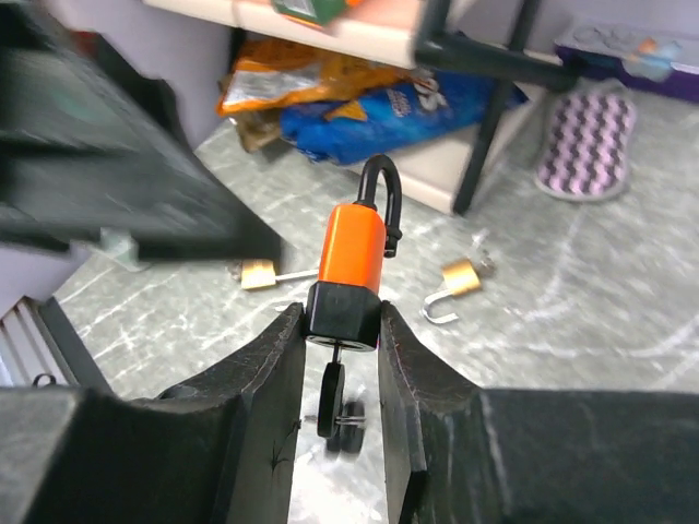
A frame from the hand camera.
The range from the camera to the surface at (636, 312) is 0.389 m.
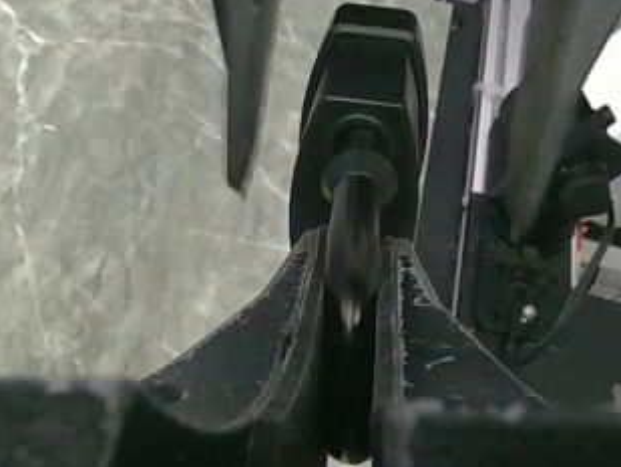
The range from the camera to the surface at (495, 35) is 0.714 m.
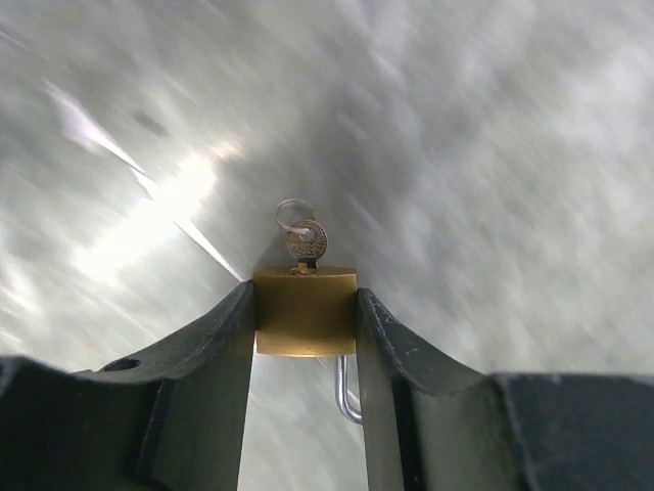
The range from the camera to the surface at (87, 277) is 0.149 m.
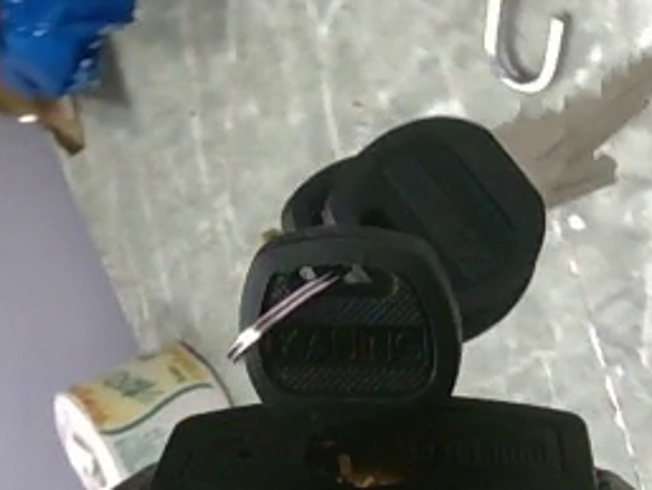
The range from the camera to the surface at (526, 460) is 0.126 m.
